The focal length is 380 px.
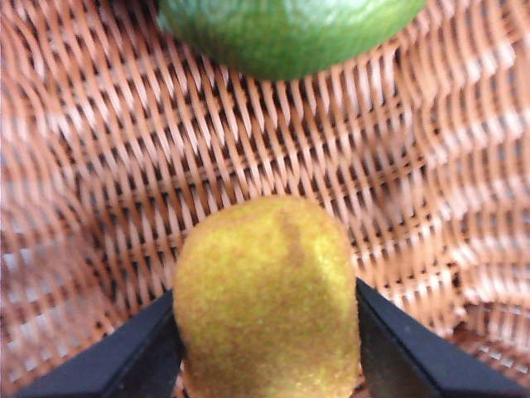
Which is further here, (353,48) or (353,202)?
(353,202)

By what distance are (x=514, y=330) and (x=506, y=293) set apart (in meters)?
0.01

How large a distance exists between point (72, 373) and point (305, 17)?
97 mm

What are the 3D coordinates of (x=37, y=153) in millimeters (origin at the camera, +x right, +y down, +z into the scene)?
(-83, -16, 134)

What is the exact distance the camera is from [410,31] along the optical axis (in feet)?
0.44

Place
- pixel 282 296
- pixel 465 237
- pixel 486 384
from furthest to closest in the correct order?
pixel 465 237 → pixel 282 296 → pixel 486 384

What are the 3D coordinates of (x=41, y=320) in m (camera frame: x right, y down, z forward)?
(-0.074, 0.039, 0.121)

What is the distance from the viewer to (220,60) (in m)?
0.12

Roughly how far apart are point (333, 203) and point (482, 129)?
0.06 metres

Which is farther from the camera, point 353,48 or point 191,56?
point 191,56

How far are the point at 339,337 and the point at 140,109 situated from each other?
106mm

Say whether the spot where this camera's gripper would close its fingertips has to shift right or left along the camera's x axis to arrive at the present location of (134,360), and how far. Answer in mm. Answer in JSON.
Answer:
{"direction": "left", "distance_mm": 30}

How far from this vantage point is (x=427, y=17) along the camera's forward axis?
12.6 centimetres

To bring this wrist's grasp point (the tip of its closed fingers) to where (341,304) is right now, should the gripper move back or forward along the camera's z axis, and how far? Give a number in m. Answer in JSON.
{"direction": "back", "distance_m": 0.027}

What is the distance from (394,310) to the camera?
97 millimetres

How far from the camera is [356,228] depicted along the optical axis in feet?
0.49

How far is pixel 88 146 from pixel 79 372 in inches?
3.65

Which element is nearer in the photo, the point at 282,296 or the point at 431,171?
the point at 282,296

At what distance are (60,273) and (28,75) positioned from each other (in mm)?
72

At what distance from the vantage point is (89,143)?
14.3 cm

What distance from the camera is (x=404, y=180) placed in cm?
14.7

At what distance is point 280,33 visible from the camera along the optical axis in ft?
0.33

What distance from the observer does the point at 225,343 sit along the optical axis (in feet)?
0.30

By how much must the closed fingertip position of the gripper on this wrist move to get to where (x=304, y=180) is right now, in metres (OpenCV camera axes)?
(0.012, -0.037, 0.023)

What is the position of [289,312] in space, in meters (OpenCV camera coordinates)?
(0.004, 0.028, 0.093)

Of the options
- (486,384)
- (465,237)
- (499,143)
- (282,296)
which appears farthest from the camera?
(465,237)

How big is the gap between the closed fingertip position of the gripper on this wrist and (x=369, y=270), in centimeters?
4.6
